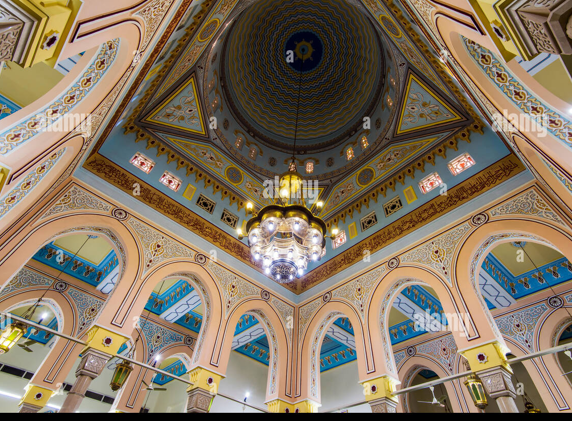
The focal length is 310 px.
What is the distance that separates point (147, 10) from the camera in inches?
146

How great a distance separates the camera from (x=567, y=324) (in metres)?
7.09

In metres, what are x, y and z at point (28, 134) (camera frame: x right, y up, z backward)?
(-3.05, 0.90, -3.70)

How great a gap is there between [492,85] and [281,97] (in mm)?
7845

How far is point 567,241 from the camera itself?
15.8 ft

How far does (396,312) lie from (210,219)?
6.35 m

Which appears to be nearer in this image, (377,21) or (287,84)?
(377,21)

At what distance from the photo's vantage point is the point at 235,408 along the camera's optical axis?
10070 millimetres

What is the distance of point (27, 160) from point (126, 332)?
325 centimetres

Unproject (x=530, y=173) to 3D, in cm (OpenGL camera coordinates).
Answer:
(452, 69, -562)

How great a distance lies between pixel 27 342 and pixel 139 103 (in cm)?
555

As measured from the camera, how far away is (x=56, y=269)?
839 centimetres

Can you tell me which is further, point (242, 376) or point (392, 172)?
point (242, 376)

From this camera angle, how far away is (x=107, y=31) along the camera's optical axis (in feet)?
10.4

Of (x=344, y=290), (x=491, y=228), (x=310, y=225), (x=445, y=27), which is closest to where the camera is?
(x=445, y=27)

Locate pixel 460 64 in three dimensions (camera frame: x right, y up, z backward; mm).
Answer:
(2325, 1944, -4075)

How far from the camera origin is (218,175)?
339 inches

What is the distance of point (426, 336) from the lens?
911cm

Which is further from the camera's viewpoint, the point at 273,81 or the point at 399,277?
the point at 273,81

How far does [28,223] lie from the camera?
5.23 meters

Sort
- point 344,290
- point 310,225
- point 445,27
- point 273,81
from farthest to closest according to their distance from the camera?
point 273,81 → point 344,290 → point 310,225 → point 445,27

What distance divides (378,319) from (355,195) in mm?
3602

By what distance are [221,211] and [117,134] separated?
3025mm
